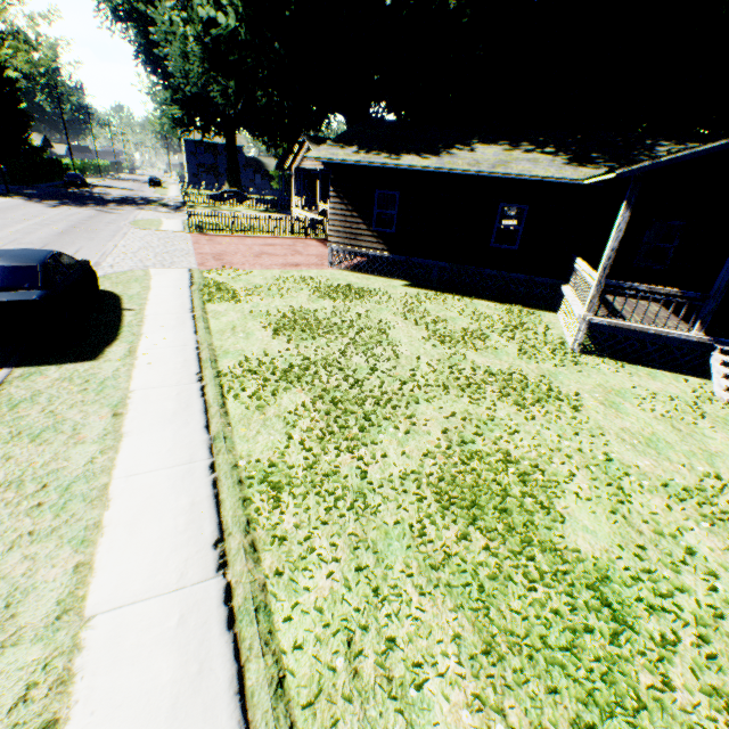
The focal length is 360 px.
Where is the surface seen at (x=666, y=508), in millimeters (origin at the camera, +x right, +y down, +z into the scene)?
(4259, 2029, 5133)

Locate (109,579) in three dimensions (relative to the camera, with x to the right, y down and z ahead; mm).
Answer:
(-2428, 2048, 3477)

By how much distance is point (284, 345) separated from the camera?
888cm

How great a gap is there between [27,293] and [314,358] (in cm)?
566

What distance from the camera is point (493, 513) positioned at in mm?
4734

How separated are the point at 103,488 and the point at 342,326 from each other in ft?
23.2

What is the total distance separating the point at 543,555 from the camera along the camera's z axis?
427 cm

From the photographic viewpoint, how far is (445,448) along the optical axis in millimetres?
5836

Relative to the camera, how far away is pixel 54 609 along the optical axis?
3.19m

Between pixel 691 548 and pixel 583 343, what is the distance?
25.3 ft

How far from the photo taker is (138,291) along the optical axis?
37.0 feet

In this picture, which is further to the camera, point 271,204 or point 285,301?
point 271,204

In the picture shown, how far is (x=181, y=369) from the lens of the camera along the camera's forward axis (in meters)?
7.18

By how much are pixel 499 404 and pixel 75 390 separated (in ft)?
25.3

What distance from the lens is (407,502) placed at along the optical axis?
479cm

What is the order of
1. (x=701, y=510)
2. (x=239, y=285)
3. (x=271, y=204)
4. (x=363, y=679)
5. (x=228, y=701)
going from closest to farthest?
(x=228, y=701), (x=363, y=679), (x=701, y=510), (x=239, y=285), (x=271, y=204)

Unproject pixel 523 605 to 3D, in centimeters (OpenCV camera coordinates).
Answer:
(160, 243, 368)

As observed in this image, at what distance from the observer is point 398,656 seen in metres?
3.21

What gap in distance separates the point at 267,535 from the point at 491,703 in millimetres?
2578

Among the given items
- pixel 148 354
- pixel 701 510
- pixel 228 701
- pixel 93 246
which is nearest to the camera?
pixel 228 701

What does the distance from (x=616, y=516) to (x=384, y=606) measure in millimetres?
3484

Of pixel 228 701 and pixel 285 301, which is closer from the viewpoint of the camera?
pixel 228 701

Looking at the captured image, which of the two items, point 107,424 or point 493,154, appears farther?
point 493,154
